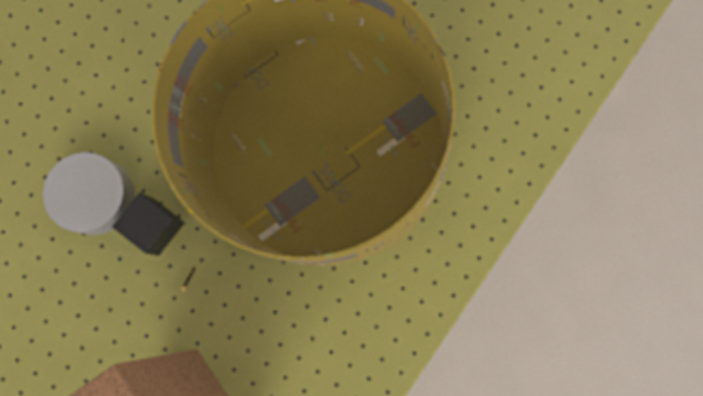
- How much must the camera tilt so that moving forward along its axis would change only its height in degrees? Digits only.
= 10
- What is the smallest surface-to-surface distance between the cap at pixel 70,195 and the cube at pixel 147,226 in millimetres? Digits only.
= 7
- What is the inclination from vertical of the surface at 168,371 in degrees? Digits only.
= 0
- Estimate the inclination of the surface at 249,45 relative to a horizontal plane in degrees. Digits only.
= 87
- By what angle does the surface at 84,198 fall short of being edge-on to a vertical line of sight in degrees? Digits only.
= 90
